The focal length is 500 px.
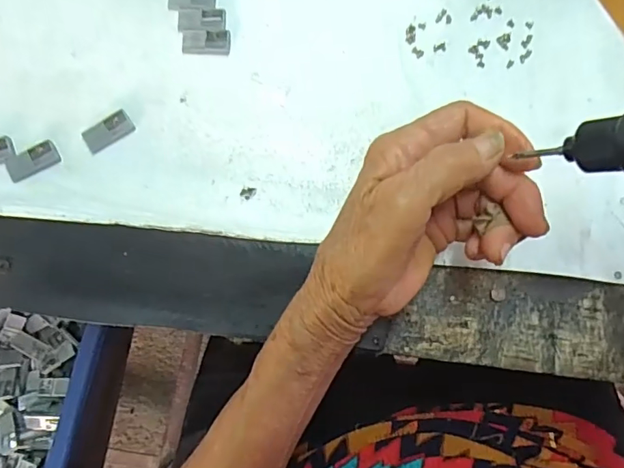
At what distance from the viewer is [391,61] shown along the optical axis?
294 mm

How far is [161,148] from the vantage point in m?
0.28

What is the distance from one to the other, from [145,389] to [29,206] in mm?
742

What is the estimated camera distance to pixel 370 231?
7.86 inches

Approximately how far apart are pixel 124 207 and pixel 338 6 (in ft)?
0.57

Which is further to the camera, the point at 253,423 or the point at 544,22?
the point at 544,22

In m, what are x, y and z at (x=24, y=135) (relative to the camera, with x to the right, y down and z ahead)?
(-0.162, -0.056, 0.280)

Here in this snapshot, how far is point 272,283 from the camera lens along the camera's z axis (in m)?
0.26

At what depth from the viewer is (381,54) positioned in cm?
29.5

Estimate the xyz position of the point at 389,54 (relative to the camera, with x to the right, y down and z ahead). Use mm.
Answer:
(46, -107, 294)

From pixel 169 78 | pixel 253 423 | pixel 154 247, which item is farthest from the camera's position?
pixel 169 78

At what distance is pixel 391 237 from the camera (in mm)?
196

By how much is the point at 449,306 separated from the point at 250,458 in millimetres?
132

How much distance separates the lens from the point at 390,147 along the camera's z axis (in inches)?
8.44

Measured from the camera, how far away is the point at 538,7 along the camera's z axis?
0.30 m

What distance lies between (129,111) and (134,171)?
36 millimetres

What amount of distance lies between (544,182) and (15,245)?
0.952ft

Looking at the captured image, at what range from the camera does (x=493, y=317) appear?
0.28 meters

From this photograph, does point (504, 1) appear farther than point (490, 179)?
Yes

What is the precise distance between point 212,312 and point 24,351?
0.21m

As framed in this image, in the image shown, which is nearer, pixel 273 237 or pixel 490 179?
pixel 490 179

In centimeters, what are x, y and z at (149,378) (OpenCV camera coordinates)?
(-30.3, 27.0, 92.3)

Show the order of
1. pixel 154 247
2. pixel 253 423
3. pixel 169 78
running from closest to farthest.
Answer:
pixel 253 423 → pixel 154 247 → pixel 169 78
